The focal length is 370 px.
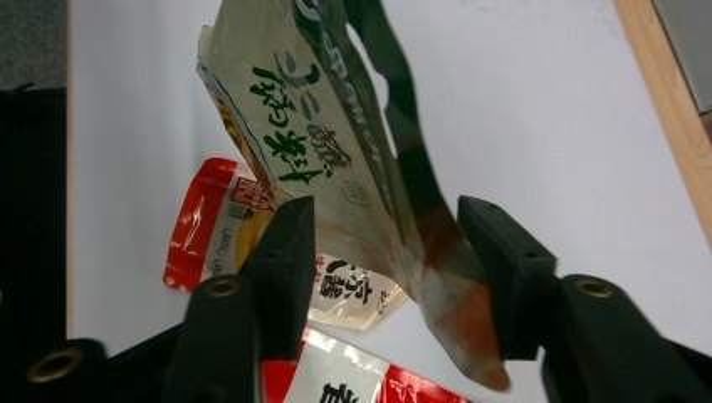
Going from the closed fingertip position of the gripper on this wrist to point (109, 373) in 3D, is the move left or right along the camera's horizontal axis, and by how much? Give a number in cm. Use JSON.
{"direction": "left", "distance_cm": 4.9}

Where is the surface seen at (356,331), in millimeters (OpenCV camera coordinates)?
(1, 87, 243)

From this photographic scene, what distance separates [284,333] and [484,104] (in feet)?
0.957

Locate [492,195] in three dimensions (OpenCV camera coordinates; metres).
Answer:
(0.110, -0.004, 0.292)

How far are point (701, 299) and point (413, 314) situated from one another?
0.844ft

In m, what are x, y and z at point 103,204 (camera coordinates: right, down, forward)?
(-0.160, 0.002, 0.230)

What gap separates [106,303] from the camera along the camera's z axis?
0.216 meters

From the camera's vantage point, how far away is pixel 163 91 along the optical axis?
0.258 metres

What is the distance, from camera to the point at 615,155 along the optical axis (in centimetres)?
33.0

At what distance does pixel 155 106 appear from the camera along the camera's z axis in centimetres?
25.4

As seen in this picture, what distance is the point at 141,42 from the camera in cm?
26.5

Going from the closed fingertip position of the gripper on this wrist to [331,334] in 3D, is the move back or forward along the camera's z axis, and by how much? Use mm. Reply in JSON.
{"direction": "forward", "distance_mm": 126}

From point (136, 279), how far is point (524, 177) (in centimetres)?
29.5

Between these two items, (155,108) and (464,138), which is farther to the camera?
(464,138)

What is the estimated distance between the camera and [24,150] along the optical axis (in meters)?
0.319

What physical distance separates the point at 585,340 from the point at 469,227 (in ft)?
0.119

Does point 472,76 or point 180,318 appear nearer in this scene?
point 180,318

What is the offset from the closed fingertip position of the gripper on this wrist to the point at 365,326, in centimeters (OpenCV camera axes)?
(-0.2, 7.4, 12.1)

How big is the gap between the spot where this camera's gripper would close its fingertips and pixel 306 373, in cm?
15.0

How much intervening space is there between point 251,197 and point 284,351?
0.167 m

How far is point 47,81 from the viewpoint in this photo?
2.924ft

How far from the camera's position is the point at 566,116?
1.084ft

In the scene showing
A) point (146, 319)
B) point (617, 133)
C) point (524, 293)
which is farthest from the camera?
point (617, 133)

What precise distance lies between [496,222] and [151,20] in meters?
0.299

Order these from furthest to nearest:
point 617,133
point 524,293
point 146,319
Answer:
point 617,133 > point 146,319 > point 524,293

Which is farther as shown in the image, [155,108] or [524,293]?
[155,108]

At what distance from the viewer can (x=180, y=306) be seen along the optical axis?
0.224m
